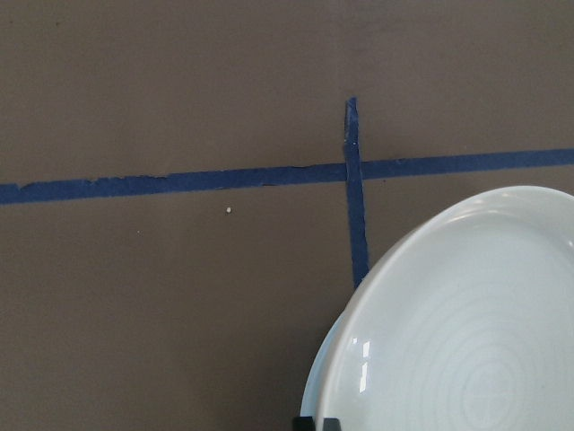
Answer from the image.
From where this photo was taken, how far away is the ringed plate @ <465, 341>, in cm? Answer in a sentence.
The z-distance from the camera to the ringed plate @ <465, 341> is 18.0 centimetres.
Is the spot at pixel <30, 54> less than 8 centimetres from the camera?
No.
Work out how far the spot at pixel <382, 59> is from the camera's viewpoint. Report lengths in cm. Answer in a sentence.
Along the camera's viewing axis, the spot at pixel <382, 59> is 23.1 centimetres out.
Say which is nearer to the lens: the spot at pixel <509, 352> or the spot at pixel <207, 85>. Answer in a sentence.
Of the spot at pixel <509, 352> and the spot at pixel <207, 85>, nearest the camera position is the spot at pixel <509, 352>.
Tell me the distance between the camera and the spot at pixel <435, 206>. Report lengths in cm. Answer in a sentence.
Seen from the camera, the spot at pixel <435, 206> lies at a depth of 23.7 centimetres.
